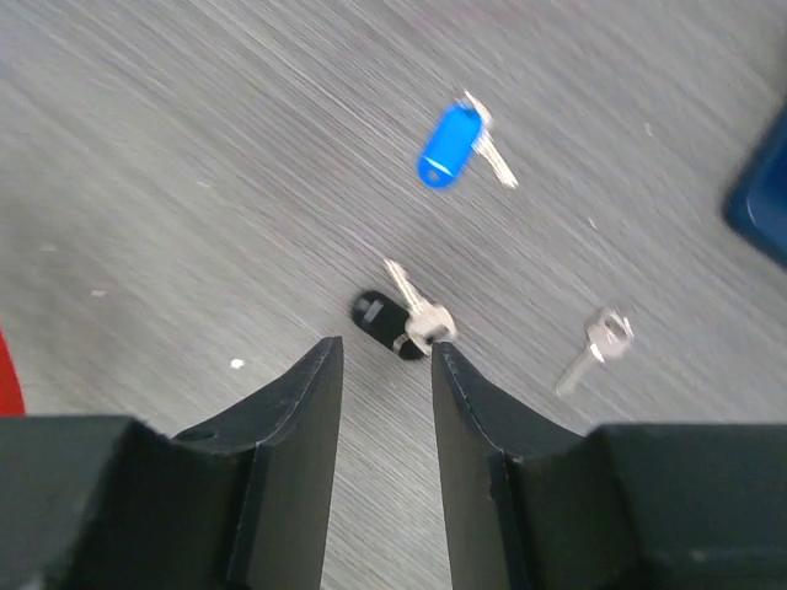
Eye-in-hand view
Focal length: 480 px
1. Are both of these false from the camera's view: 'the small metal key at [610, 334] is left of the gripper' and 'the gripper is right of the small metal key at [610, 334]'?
yes
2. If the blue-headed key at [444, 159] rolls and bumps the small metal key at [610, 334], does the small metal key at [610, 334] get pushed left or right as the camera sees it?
right
